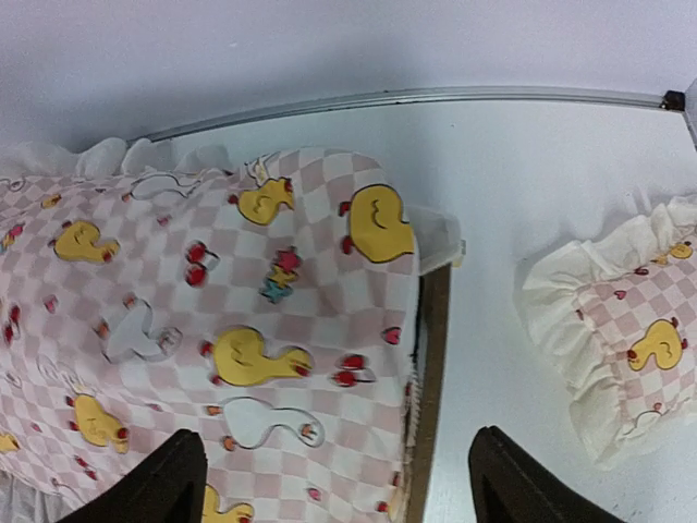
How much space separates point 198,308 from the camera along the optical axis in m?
0.178

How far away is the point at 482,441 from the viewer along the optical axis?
0.091 metres

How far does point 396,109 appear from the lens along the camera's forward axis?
36.5cm

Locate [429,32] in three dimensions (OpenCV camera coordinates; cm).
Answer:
(8.2, -21.1, 29.3)

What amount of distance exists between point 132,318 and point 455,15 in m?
0.340

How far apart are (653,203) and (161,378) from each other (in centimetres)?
43.7

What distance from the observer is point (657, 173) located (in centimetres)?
28.9

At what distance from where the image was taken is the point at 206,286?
18.4 cm

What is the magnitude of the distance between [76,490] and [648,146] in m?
0.628

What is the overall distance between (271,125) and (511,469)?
15.50 inches

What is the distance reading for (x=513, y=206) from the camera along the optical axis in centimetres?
31.5

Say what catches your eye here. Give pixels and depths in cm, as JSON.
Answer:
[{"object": "wooden side rail", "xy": [435, 372], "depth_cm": 19.1}, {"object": "quilt", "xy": [219, 306], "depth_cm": 17.8}, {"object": "pillow", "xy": [621, 328], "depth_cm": 22.2}]

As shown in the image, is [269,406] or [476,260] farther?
[476,260]

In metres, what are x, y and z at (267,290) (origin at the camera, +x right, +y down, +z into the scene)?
(-0.036, 0.014, 0.181)

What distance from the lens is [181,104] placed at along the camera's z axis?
0.391 metres

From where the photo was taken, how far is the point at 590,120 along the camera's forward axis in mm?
320

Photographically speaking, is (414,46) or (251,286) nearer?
(251,286)

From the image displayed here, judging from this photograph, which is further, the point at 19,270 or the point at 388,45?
the point at 388,45
